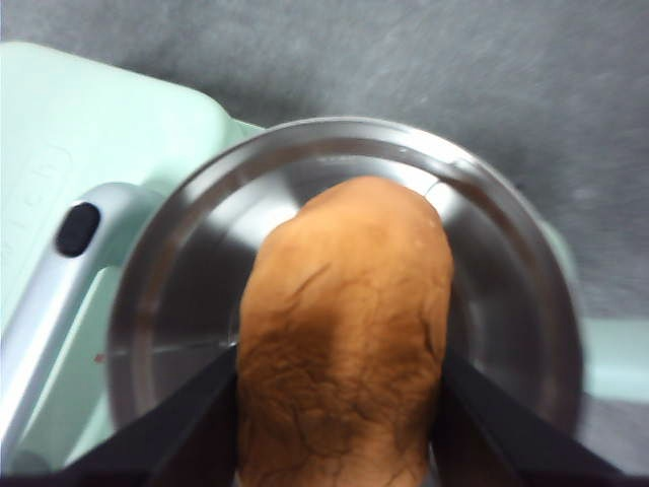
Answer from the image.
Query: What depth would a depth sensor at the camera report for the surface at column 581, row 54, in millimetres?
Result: 302 millimetres
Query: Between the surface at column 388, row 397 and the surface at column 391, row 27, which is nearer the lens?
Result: the surface at column 388, row 397
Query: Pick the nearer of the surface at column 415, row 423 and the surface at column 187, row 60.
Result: the surface at column 415, row 423
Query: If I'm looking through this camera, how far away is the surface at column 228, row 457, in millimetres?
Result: 98 millimetres
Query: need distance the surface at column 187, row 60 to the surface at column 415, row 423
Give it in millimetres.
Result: 330 millimetres
